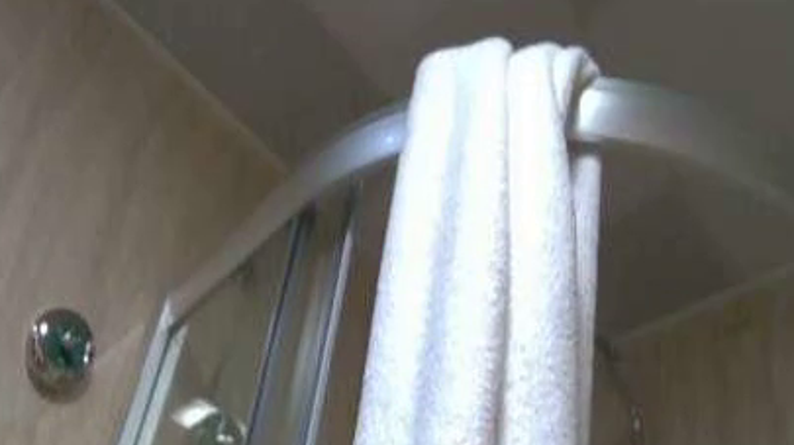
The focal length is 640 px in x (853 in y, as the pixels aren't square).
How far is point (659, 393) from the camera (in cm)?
130.0
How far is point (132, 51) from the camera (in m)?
1.12
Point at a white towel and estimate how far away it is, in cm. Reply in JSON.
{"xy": [471, 422], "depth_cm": 42.8}
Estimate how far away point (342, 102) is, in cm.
115.0
